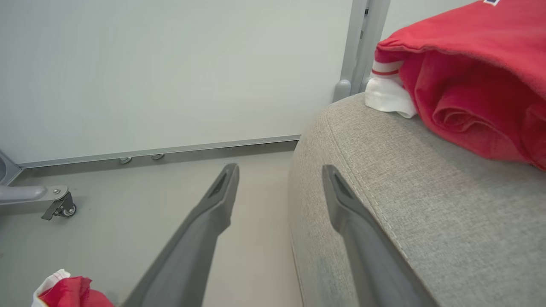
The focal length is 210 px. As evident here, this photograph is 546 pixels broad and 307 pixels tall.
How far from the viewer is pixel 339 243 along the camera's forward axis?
165 millimetres

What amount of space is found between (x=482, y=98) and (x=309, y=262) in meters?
0.195

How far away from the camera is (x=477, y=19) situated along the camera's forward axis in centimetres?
15.3

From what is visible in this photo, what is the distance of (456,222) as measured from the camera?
12.3cm

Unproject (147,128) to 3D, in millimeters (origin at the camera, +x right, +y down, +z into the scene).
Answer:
(-328, -66, 546)

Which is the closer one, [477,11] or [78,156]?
[477,11]

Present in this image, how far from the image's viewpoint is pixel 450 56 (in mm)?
149

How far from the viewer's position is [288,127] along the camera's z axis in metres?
0.594

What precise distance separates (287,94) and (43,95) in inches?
22.48

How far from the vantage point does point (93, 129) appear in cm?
52.9

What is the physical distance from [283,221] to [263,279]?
0.132 metres

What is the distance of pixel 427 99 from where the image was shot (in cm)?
16.9

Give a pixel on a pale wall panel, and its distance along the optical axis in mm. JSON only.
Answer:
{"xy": [170, 64], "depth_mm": 447}

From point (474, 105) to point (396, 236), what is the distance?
0.340ft

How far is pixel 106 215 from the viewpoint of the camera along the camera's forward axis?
1.740 feet

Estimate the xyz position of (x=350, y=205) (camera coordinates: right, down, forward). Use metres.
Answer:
(0.030, 0.020, 0.080)

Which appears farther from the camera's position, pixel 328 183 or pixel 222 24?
pixel 222 24

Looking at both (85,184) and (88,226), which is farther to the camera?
(85,184)
